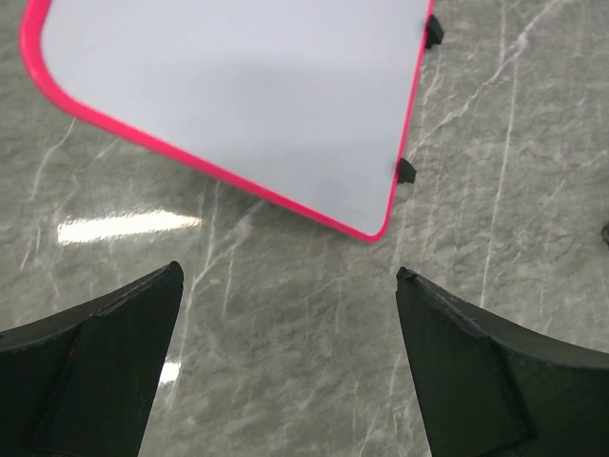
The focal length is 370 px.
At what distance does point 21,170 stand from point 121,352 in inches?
10.76

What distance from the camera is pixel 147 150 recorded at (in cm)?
31.9

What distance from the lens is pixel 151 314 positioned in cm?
12.3

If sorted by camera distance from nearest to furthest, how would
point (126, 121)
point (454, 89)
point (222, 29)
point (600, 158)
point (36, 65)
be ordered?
point (36, 65) → point (126, 121) → point (222, 29) → point (454, 89) → point (600, 158)

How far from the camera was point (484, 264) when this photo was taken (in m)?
0.390

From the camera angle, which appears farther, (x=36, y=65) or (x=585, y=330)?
(x=585, y=330)

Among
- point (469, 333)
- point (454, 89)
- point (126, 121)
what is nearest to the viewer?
point (469, 333)

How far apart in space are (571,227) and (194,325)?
0.421m

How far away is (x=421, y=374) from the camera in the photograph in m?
0.120

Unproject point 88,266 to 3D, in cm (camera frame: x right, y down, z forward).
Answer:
(-17.6, 2.9, 30.2)

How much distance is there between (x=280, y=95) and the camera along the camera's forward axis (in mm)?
229

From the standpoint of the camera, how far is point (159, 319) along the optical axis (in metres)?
0.129

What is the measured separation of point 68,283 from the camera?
11.72 inches

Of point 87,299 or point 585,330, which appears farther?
point 585,330

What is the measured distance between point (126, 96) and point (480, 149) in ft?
1.180

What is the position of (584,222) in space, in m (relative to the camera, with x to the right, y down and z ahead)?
(0.326, -0.010, 0.427)

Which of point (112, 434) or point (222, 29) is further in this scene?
point (222, 29)

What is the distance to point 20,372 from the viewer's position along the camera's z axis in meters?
0.065

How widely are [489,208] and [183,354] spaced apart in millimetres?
338

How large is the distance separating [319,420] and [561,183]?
372mm

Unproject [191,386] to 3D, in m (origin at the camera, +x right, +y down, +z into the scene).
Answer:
(-0.095, 0.132, 0.315)

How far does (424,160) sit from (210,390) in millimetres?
300

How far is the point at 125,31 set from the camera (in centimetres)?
15.7
